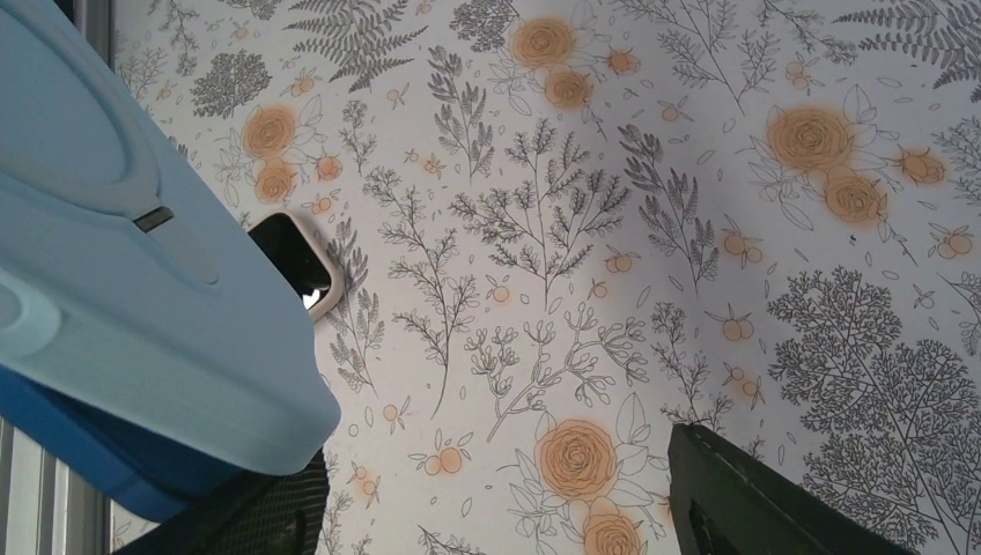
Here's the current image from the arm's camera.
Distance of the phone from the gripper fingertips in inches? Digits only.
9.7
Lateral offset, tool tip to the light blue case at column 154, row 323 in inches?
left: 1.8
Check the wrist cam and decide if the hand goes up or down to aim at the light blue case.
up
